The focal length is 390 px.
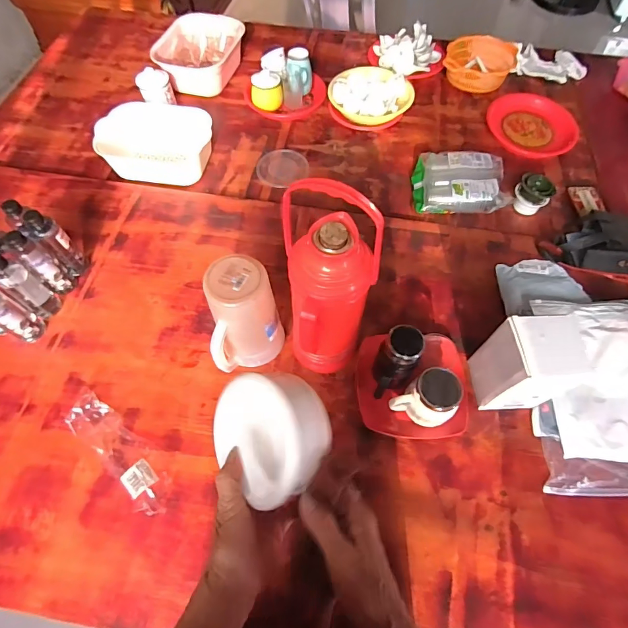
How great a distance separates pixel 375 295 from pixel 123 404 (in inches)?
22.51

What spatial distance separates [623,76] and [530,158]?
1.648 feet

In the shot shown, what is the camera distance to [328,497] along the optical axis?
0.327 m

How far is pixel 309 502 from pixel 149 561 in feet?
1.583

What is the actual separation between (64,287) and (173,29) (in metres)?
0.959

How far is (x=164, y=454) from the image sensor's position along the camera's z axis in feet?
2.303

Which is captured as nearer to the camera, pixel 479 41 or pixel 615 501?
pixel 615 501

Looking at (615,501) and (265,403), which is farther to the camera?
(615,501)

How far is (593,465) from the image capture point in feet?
2.270

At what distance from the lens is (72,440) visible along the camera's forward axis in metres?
0.729

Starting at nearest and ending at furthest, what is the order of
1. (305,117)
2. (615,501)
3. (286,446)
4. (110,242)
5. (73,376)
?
(286,446) < (615,501) < (73,376) < (110,242) < (305,117)

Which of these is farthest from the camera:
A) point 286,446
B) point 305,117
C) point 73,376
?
point 305,117

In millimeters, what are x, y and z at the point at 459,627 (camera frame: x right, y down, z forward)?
(224, 483, 594)

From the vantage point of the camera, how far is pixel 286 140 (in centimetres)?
115.9

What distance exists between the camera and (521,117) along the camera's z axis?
115.4 cm

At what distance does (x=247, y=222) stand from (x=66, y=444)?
0.619 metres

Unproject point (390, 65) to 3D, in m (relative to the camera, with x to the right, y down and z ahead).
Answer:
(0.260, -0.840, 1.307)

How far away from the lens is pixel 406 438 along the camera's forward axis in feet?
2.424

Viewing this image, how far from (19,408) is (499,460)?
930 mm

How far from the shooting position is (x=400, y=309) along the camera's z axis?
846 mm

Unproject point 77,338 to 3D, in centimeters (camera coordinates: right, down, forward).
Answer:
(-51.3, 5.4, 83.8)

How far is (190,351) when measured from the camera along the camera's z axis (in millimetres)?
819

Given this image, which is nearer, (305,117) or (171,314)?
(171,314)
